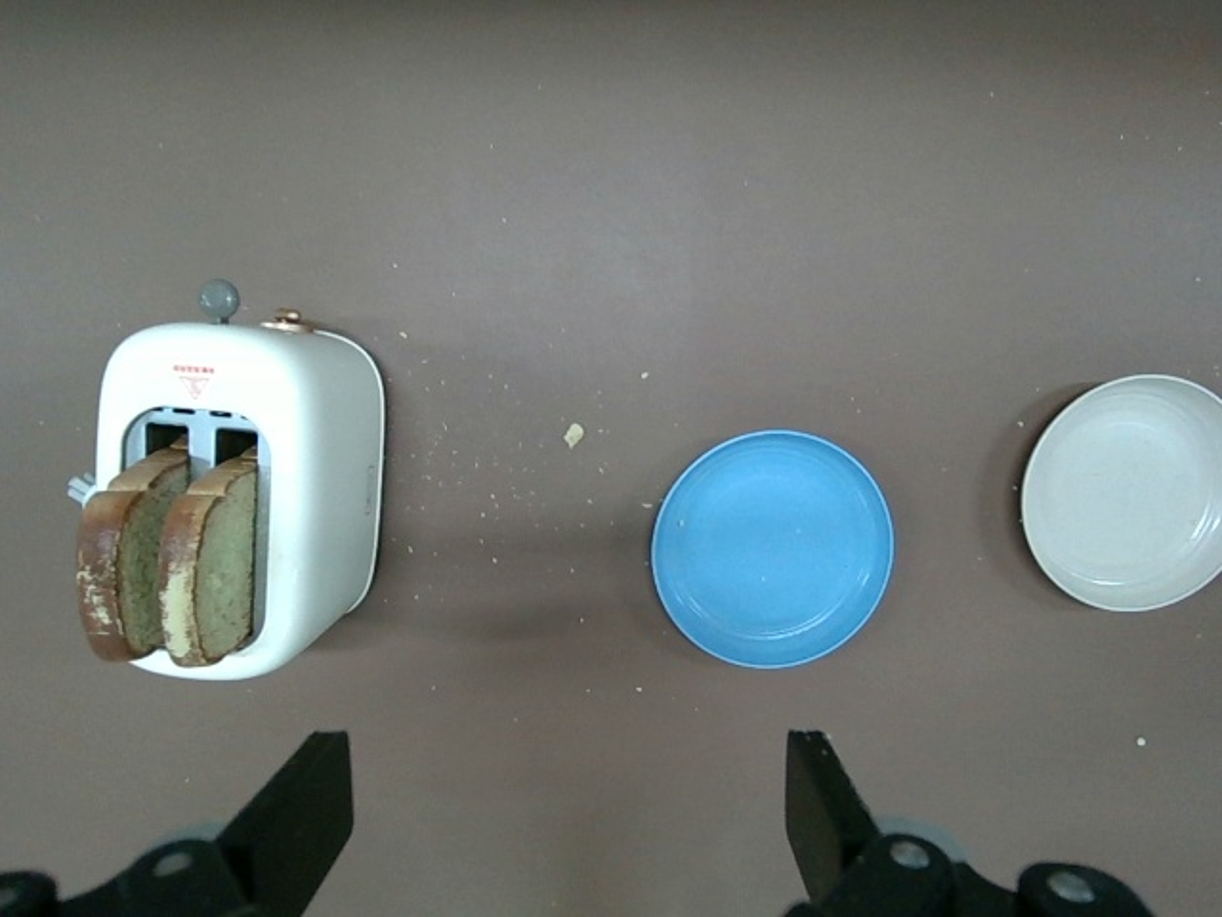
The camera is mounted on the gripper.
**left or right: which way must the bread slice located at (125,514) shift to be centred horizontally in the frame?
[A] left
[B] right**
B

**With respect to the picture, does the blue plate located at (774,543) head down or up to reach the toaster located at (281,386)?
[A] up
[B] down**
A

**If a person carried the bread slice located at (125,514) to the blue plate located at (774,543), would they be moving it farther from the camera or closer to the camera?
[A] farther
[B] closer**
A

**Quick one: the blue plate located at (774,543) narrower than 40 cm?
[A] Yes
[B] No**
A

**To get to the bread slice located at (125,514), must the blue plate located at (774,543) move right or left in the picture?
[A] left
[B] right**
A

